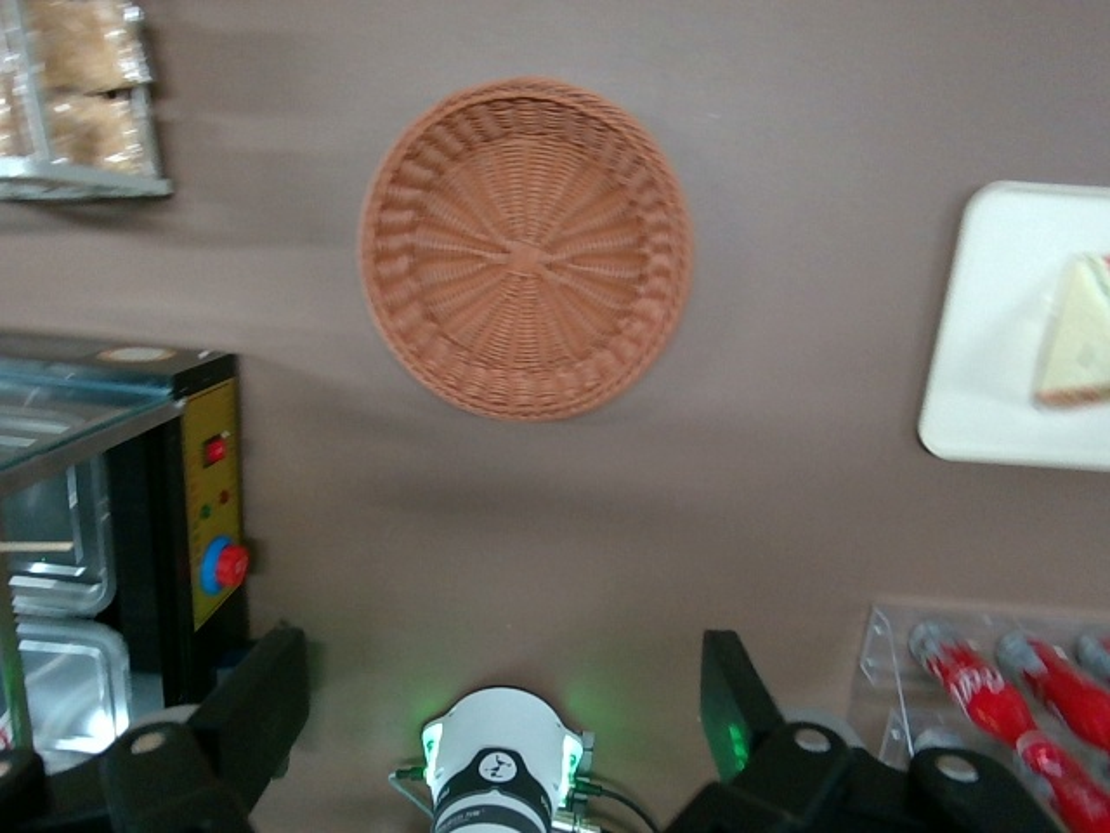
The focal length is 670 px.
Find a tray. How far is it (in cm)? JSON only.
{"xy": [994, 330], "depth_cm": 65.1}
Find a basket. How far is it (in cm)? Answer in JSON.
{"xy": [524, 249], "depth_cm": 63.3}
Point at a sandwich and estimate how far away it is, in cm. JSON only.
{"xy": [1077, 351], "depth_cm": 65.4}
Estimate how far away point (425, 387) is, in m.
0.686
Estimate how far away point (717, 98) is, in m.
0.605
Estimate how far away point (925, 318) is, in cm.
65.4
